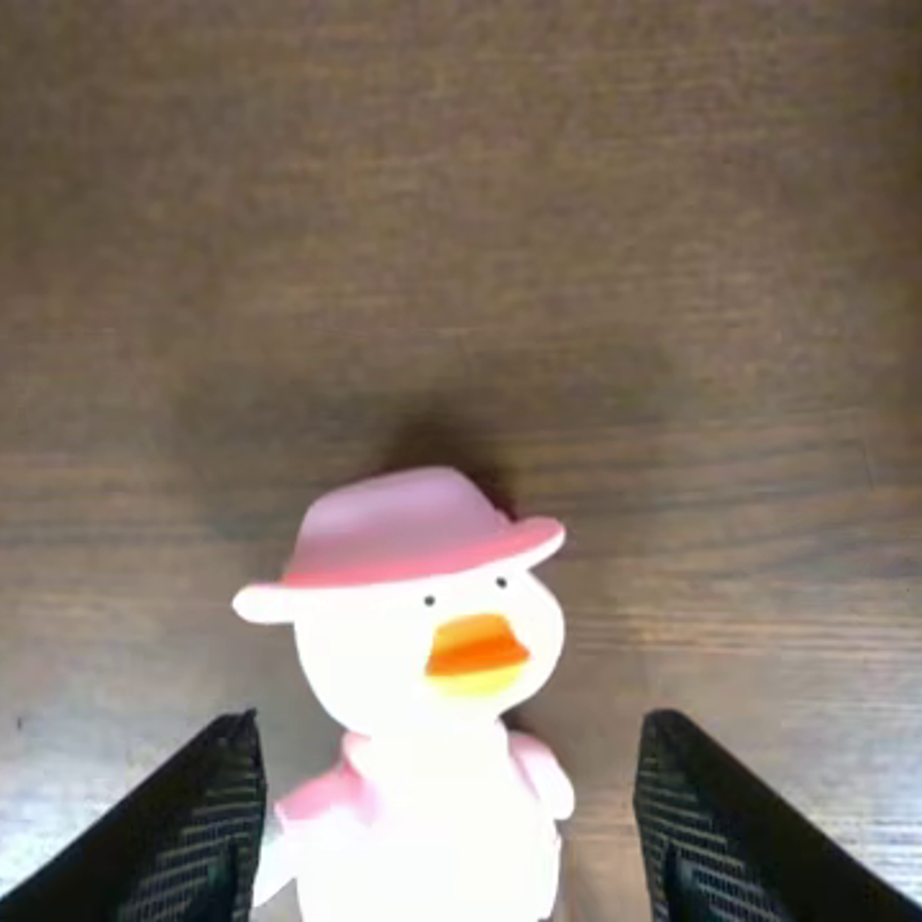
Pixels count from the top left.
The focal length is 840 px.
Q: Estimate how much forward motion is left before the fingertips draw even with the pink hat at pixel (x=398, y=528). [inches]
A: 2.6
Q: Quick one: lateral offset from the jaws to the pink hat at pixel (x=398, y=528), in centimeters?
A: 1.0 to the left
